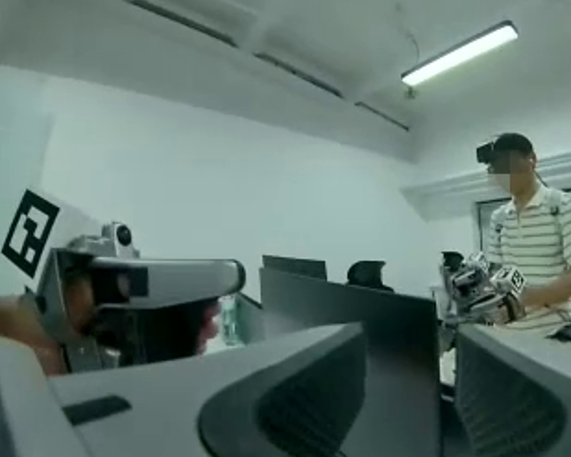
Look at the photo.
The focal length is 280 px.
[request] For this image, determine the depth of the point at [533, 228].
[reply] 77.0 centimeters
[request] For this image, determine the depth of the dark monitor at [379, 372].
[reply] 37.0 centimeters
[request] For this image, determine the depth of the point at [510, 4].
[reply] 138.7 centimeters
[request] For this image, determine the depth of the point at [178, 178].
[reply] 256.3 centimeters
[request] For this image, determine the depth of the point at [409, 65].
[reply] 259.8 centimeters
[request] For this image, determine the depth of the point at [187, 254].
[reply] 250.3 centimeters
